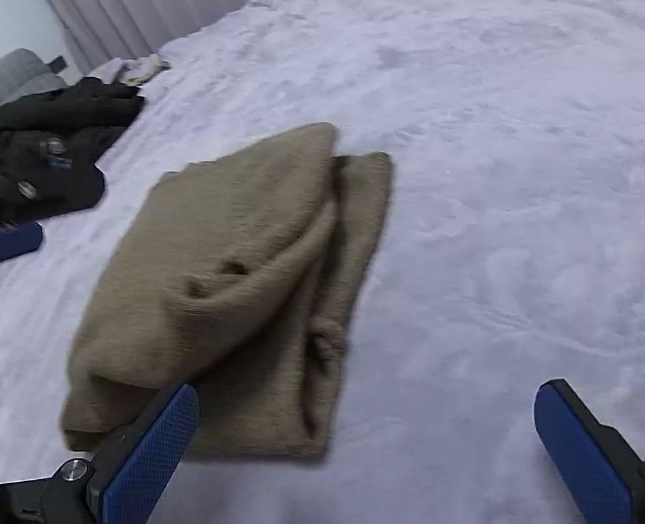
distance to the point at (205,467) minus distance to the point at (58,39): -143.1 centimeters
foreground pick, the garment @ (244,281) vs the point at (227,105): The garment @ (244,281)
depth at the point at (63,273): 42.6 centimeters
